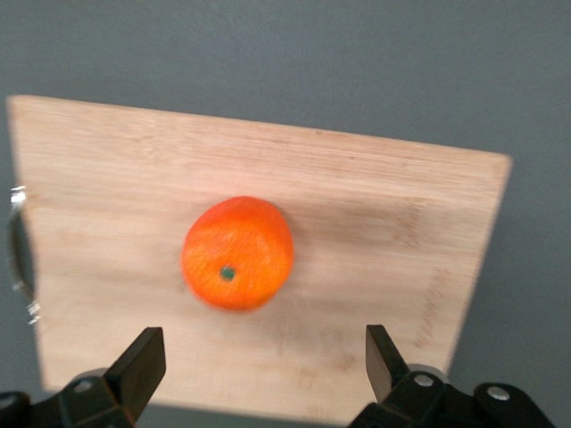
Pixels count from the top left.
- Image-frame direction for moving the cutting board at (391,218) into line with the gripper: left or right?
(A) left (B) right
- A
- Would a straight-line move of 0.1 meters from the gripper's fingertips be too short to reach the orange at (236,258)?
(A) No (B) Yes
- A
